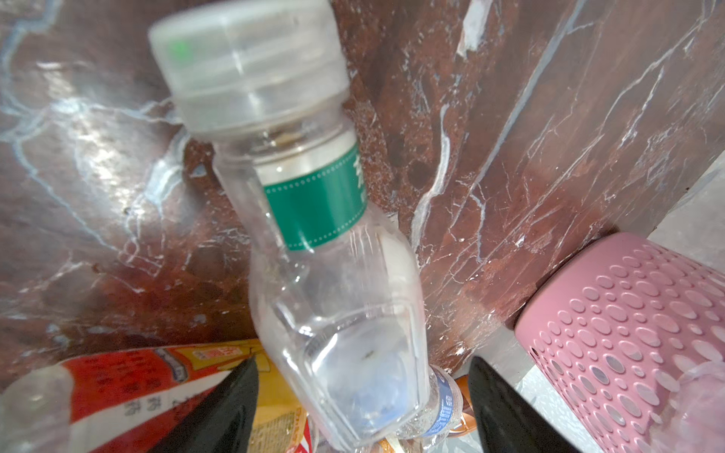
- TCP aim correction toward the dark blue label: Right by 0.075 m and down by 0.134 m
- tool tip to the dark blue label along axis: 0.078 m
